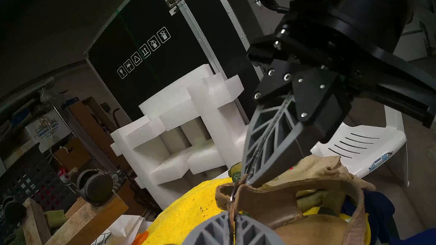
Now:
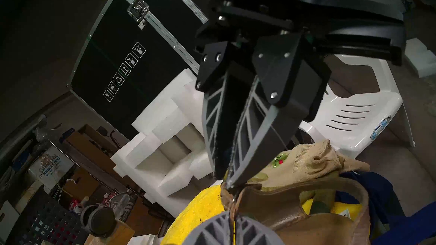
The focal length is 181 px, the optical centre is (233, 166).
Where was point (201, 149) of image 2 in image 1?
[202, 145]
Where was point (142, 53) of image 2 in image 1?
[166, 39]
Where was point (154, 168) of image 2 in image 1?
[150, 154]
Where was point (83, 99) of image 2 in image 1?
[96, 70]
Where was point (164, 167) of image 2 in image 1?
[161, 156]
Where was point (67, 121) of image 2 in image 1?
[73, 89]
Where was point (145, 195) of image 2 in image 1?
[135, 179]
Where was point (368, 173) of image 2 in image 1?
[374, 192]
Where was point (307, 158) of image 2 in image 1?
[319, 168]
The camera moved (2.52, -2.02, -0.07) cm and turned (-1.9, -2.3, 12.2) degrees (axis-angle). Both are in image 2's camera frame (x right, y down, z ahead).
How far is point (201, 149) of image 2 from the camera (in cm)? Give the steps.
In image 1: (202, 145)
Lens distortion: small
Corrected for the turn = (202, 145) rotated by (1.9, 2.3, -12.2) degrees = (205, 145)
Parallax in x = 205 − 201 = 4 px, too small to triangulate
Estimated depth ≈ 106.9 cm
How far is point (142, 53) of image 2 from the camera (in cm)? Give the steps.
In image 1: (166, 39)
Lens distortion: too large to triangulate
Estimated depth ≈ 94.6 cm
